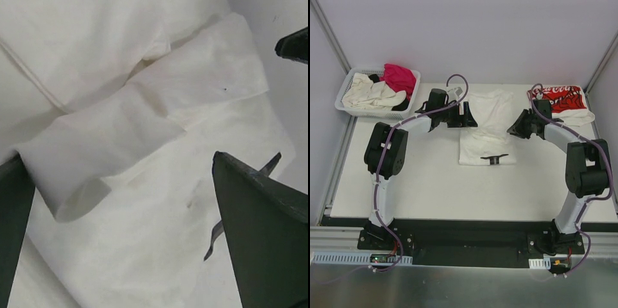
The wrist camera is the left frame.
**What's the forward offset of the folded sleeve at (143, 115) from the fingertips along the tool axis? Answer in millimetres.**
47 mm

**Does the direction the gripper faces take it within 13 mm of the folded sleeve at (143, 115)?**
no

